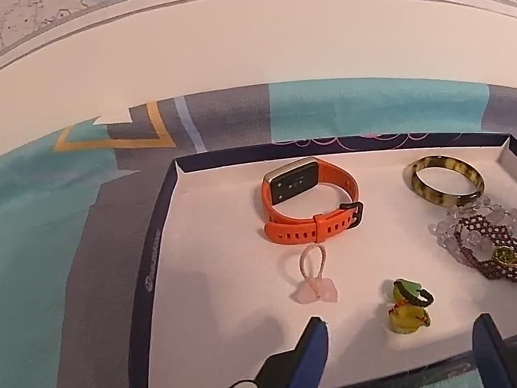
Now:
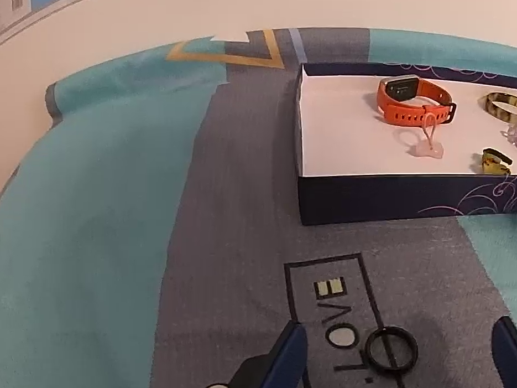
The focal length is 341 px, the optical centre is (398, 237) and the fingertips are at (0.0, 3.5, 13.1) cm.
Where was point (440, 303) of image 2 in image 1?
out of view
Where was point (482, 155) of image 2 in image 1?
[393, 291]
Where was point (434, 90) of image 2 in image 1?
[339, 176]
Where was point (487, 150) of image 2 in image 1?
[400, 282]
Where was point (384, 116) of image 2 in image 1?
[267, 232]
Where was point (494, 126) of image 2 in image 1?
[421, 216]
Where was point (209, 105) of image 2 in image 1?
[87, 219]
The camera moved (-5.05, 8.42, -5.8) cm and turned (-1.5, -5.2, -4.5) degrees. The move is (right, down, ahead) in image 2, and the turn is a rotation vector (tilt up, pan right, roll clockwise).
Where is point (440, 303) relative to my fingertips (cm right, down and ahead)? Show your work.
Same point in image 1: out of view, so can't triangulate
Estimated depth ≈ 15.8 cm
Right of the camera = (x - centre x) * depth / focal length = (440 - 398) * 15.8 / 341 = 1.9 cm
Down from the camera = (y - centre y) * depth / focal length = (303 - 237) * 15.8 / 341 = 3.1 cm
From the fingertips = (right, down, depth) - fingertips = (1.9, 3.1, 15.8) - (0.0, 3.5, 13.1) = (1.9, -0.4, 2.7) cm
Would the fingertips close on that exact spot? no
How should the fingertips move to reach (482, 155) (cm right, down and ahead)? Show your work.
Same point in image 1: (393, 291)
Lens distortion: small
With the camera's turn undone = (393, 291) rotated by (1.5, 5.2, 4.5) degrees = (420, 283)
Parallax in y = 283 - 155 = 128 px
Pixels from centre = 283 - 237 = 46 px
Depth = (focal length * move down - pixels from centre * move ahead) / parallax = (341 * 8.42 - 46 * (-5.8)) / 128 = (2871.22 - (-266.8)) / 128 = 3138.02 / 128 = 24.5 cm
Right of the camera ≈ 6.3 cm
Down from the camera ≈ -6.1 cm
From the fingertips = (right, down, depth) - fingertips = (6.3, -6.1, 24.5) - (0.0, 3.5, 13.1) = (6.3, -9.6, 11.4) cm
Would the fingertips close on that exact spot? no
